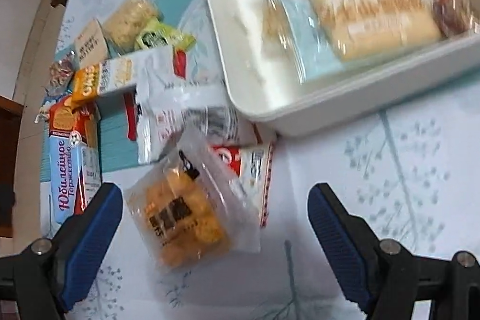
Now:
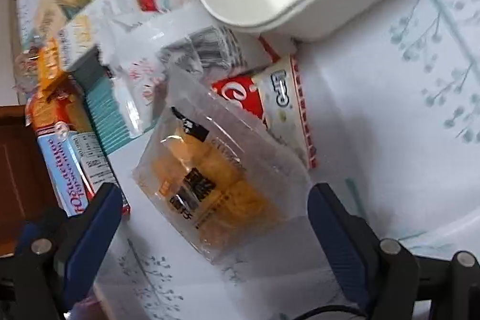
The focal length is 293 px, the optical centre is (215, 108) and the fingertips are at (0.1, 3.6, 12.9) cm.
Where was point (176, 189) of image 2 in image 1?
[159, 210]
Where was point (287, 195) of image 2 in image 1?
[241, 235]
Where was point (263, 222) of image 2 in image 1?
[217, 250]
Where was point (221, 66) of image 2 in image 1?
[220, 135]
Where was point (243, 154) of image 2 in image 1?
[219, 196]
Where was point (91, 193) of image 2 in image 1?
[83, 196]
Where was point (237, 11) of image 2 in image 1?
[245, 101]
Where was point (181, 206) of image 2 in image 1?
[157, 225]
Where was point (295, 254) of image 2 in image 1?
[232, 290]
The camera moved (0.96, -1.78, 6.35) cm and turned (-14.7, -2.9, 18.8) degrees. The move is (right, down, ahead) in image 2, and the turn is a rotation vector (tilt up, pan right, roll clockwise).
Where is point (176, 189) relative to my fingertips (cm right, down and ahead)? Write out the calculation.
Match in image 1: (159, 210)
Lens distortion: too large to triangulate
Depth by eye ≈ 16.2 cm
Right of the camera = (x - centre x) * depth / focal length = (176 - 215) * 16.2 / 293 = -2.2 cm
Down from the camera = (y - centre y) * depth / focal length = (189 - 108) * 16.2 / 293 = 4.5 cm
Offset = (right, down, depth) - fingertips = (-2.2, 4.5, 16.2) - (0.1, 3.6, 12.9) = (-2.3, 0.9, 3.3) cm
Between the fingers? no
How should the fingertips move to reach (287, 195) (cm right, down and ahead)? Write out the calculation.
Match in image 1: (241, 235)
Lens distortion: too large to triangulate
Depth by eye ≈ 14.4 cm
Right of the camera ≈ 3.8 cm
Down from the camera ≈ 4.6 cm
Offset = (right, down, depth) - fingertips = (3.8, 4.6, 14.4) - (0.1, 3.6, 12.9) = (3.7, 1.0, 1.5) cm
Between the fingers? maybe
